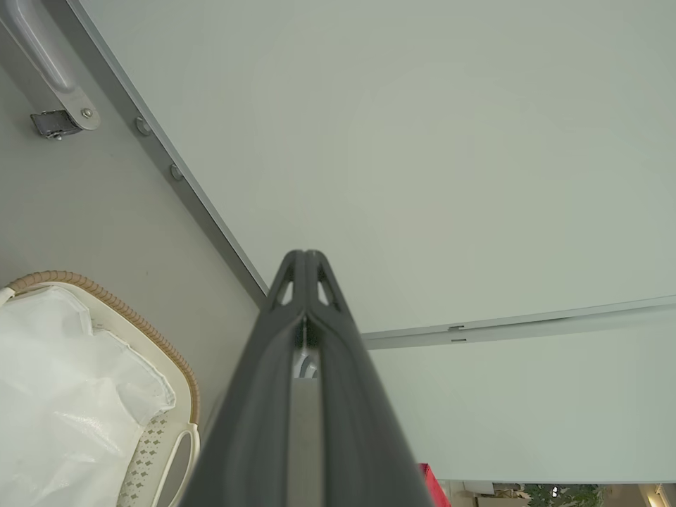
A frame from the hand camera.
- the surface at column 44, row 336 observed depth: 13.6 inches
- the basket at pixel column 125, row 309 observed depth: 14.6 inches
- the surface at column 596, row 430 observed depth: 43.7 inches
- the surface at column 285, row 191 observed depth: 25.3 inches
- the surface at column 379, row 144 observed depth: 22.4 inches
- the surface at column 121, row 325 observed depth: 15.1 inches
